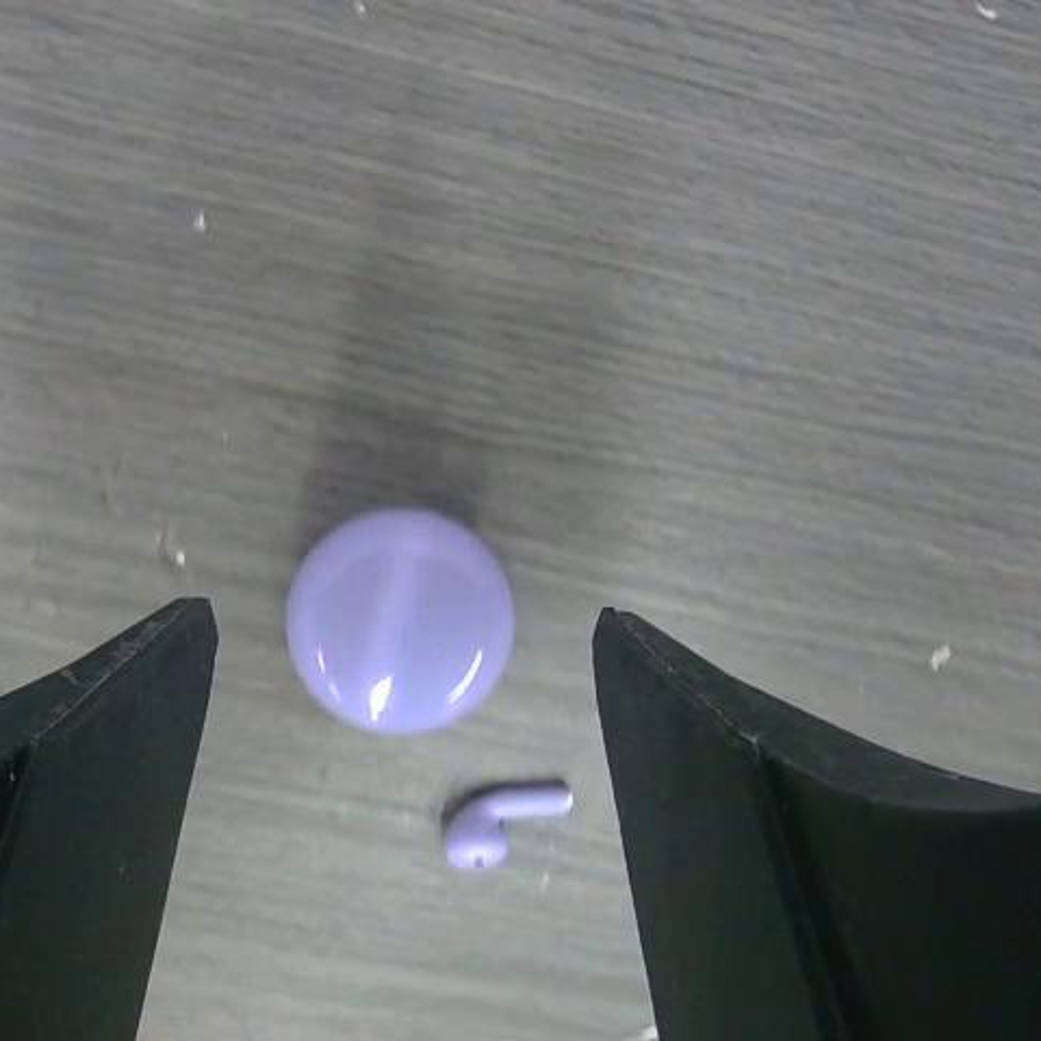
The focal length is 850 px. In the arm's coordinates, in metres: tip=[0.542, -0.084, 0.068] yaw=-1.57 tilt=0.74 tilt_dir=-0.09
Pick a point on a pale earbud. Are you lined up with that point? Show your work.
Pale earbud: pixel (478, 844)
Going straight down, the gripper lands at: (391, 593)
Error right in the image ≈ 0.022 m
Error up in the image ≈ -0.064 m
Image right, in the arm's axes = (cos(yaw), sin(yaw)) = (cos(-1.57), sin(-1.57)) = (0.001, -1.000)
Image up, in the arm's axes = (-sin(yaw), cos(yaw)) = (1.000, 0.001)
Move = error right × image right + error up × image up = 0.022 × (0.001, -1.000) + (-0.064) × (1.000, 0.001) = (-0.064, -0.022) m
New position = tip + move = (0.542, -0.084) + (-0.064, -0.022) = (0.478, -0.106) m
Length of the move = √((-0.064)² + (-0.022)²) = 0.068 m
Lined up (within 0.02 m)? 0.068 ≥ 0.02, so no
